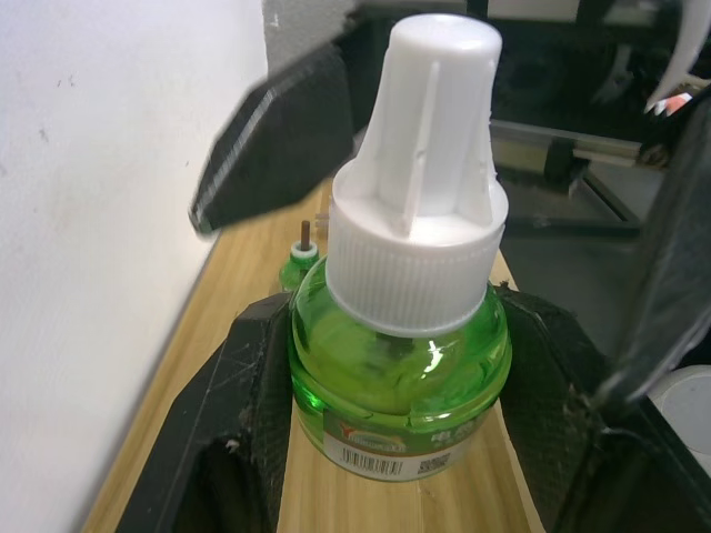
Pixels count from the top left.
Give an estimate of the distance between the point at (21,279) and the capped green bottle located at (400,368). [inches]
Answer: around 7.9 inches
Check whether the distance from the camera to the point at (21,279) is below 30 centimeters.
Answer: yep
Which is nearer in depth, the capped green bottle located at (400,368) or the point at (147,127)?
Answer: the capped green bottle located at (400,368)
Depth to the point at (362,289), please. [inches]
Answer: around 2.5 inches
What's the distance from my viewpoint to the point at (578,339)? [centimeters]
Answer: around 6.8 centimeters
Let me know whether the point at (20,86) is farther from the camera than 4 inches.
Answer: yep
